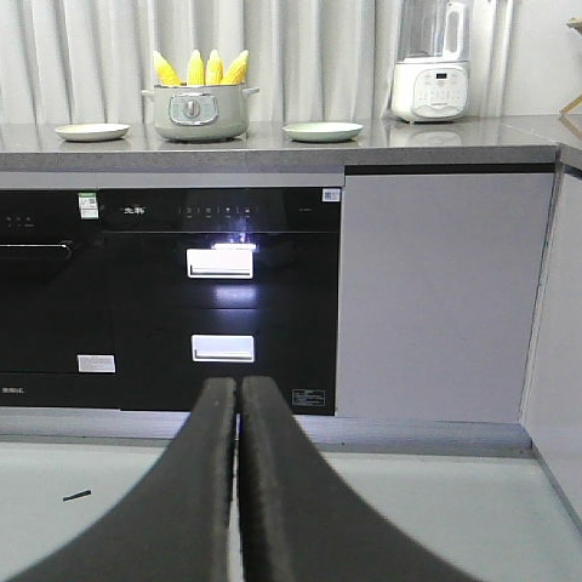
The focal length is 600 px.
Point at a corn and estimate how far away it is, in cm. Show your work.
Pixel: (235, 73)
Opposite edges: (230, 84), (248, 53)
Size in the image = √((248 − 230)² + (84 − 53)²) = 36 px
Real size ≈ 8.9 cm
Distance from the camera = focal length × real size ÷ size in the image = 600 × 8.9 ÷ 36 = 148.3 cm
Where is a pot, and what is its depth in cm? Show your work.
Pixel: (206, 112)
Opposite edges: (154, 113), (246, 113)
Size in the image = 246 − 154 = 92 px
Real size ≈ 22.9 cm
Distance from the camera = focal length × real size ÷ size in the image = 600 × 22.9 ÷ 92 = 149.3 cm
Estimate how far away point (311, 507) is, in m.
0.074
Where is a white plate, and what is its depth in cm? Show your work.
Pixel: (321, 130)
Opposite edges: (284, 132), (359, 132)
Size in the image = 359 − 284 = 75 px
Real size ≈ 17.8 cm
Distance from the camera = focal length × real size ÷ size in the image = 600 × 17.8 ÷ 75 = 142.4 cm
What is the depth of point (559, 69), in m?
1.826
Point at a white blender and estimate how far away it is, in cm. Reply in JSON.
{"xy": [429, 90], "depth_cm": 168.2}
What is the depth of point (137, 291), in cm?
153.1
